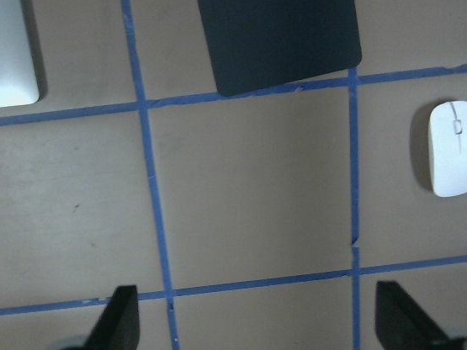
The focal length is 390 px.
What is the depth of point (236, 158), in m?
0.46
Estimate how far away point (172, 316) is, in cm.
50.8
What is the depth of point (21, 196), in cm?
46.4
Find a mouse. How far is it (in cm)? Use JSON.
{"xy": [454, 129], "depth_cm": 43.8}
